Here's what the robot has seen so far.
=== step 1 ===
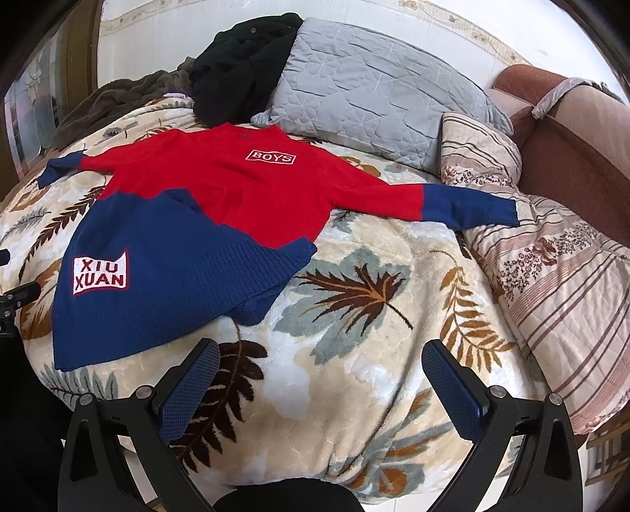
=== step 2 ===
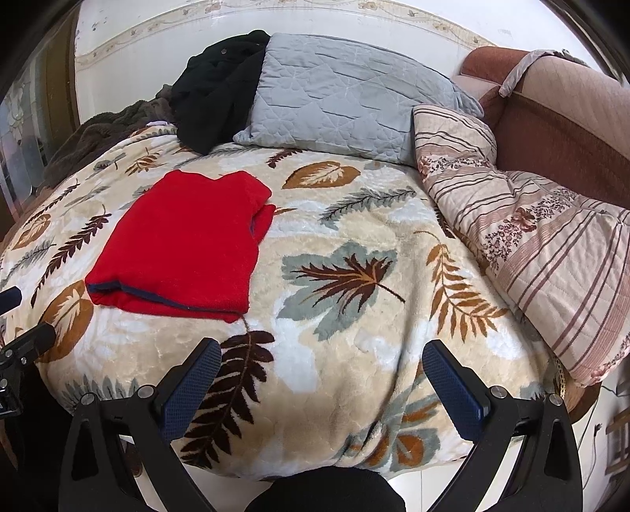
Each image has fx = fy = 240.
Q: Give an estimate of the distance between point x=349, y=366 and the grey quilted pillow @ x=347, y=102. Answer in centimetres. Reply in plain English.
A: Between point x=349, y=366 and the grey quilted pillow @ x=347, y=102, the distance is 56.2 cm.
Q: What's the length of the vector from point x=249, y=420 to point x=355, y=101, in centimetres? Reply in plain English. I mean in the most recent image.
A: distance from point x=249, y=420 to point x=355, y=101 is roughly 63.5 cm
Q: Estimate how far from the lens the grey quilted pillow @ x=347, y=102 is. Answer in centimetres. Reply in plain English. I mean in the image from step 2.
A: The photo places the grey quilted pillow @ x=347, y=102 at a depth of 48.3 cm.
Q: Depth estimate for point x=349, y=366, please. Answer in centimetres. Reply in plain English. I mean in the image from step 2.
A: The scene depth at point x=349, y=366 is 20.3 cm.
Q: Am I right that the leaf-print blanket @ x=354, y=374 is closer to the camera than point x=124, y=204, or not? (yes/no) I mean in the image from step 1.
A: yes
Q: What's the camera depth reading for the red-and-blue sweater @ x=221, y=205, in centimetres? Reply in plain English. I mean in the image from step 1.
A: The red-and-blue sweater @ x=221, y=205 lies at roughly 27.1 cm from the camera.
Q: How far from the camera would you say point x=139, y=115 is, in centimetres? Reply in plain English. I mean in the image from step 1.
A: The distance between the lens and point x=139, y=115 is 46.0 cm.
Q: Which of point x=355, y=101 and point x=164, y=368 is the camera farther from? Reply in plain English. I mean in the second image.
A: Of point x=355, y=101 and point x=164, y=368, the one with the larger depth is point x=355, y=101.
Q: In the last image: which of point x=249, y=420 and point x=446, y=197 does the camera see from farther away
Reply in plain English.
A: Out of point x=249, y=420 and point x=446, y=197, the one further from the camera is point x=446, y=197.
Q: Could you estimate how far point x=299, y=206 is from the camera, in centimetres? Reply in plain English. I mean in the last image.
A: Relative to the camera, point x=299, y=206 sits at a depth of 37.6 cm.
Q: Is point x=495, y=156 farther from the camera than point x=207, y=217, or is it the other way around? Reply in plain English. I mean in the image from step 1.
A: Of point x=495, y=156 and point x=207, y=217, the more distant from the viewpoint is point x=495, y=156.
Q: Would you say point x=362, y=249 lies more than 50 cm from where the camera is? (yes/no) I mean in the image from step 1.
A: no
